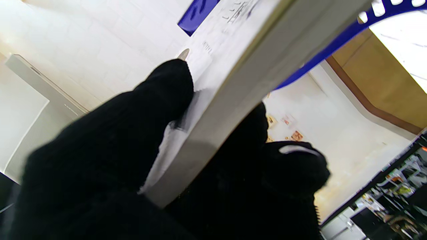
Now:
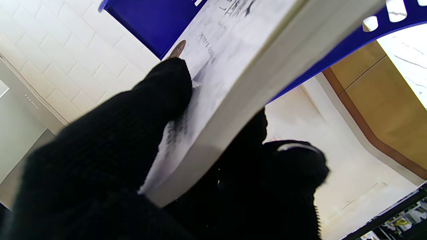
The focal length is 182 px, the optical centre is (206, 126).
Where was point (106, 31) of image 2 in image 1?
[133, 40]
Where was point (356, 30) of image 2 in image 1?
[353, 23]
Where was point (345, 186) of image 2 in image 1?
[351, 151]
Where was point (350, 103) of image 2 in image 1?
[348, 78]
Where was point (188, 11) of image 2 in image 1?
hidden
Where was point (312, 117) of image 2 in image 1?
[316, 94]
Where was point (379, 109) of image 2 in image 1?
[373, 80]
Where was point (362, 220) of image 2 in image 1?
[368, 177]
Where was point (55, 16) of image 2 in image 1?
[86, 32]
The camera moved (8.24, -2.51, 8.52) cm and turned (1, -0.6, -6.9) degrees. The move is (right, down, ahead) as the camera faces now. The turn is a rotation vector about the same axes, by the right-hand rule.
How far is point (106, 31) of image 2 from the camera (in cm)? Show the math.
In image 1: (133, 40)
Lens distortion: small
Without the rotation = (133, 40) rotated by (-1, 0.6, 6.9) degrees = (146, 36)
Parallax in x = 146 - 106 = 40 px
Pixels from centre = 146 - 206 = -60 px
Depth = (focal length · move right - pixels from centre · move ahead) / parallax = (182 · 8.24 - (-60) · 8.52) / 40 = (1499.68 - (-511.2)) / 40 = 2010.88 / 40 = 50.3 cm
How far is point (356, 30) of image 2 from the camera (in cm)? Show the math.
In image 1: (353, 23)
Lens distortion: small
Without the rotation = (353, 23) rotated by (-1, 0.6, 6.9) degrees = (366, 45)
Parallax in y = 45 - 30 = 15 px
Pixels from centre = 45 - 126 = -81 px
Depth = (focal length · move down - pixels from centre · move ahead) / parallax = (182 · (-2.51) - (-81) · 8.52) / 15 = (-456.82 - (-690.12)) / 15 = 233.3 / 15 = 15.6 cm
